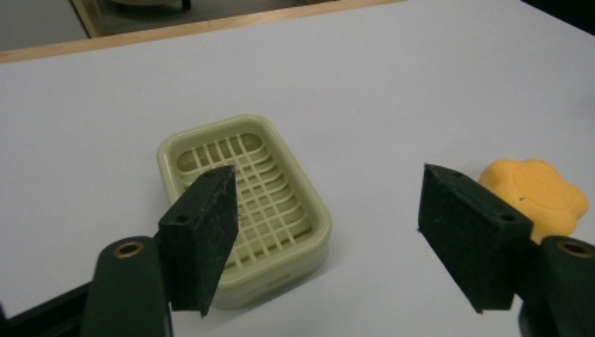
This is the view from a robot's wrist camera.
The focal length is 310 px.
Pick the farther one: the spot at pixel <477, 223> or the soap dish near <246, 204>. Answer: the soap dish near <246, 204>
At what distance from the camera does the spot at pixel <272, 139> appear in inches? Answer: roughly 8.8 inches
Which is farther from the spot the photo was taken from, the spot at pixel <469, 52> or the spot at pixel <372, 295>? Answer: the spot at pixel <469, 52>
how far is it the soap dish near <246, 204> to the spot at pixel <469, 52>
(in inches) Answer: roughly 13.9 inches
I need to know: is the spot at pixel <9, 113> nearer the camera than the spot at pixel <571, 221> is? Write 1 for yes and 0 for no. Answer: 0
